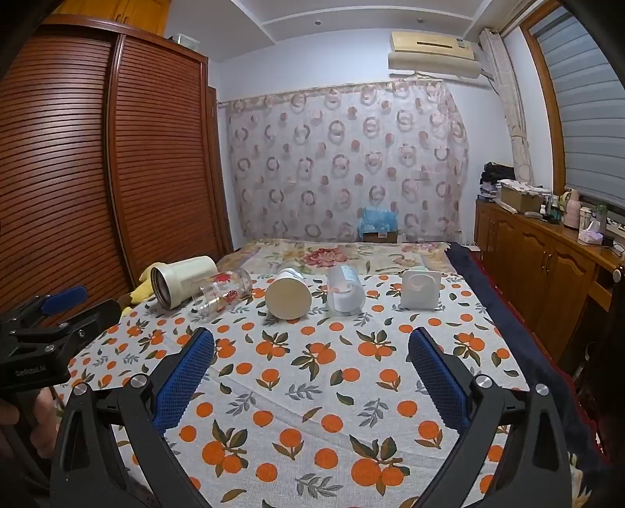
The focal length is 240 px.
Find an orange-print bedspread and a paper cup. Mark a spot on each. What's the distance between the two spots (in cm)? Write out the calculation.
Orange-print bedspread: pixel (315, 410), depth ~ 21.2 cm
Paper cup: pixel (287, 295), depth ~ 36.3 cm
Offset across the image ~ 10.8 cm
Depth offset = 36.3 - 21.2 = 15.1 cm
Total distance = sqrt(offset across the image**2 + depth offset**2) = sqrt(10.8**2 + 15.1**2) = 18.6 cm
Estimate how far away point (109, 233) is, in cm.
72.8
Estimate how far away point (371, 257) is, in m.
1.344
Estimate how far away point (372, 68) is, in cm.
164.2
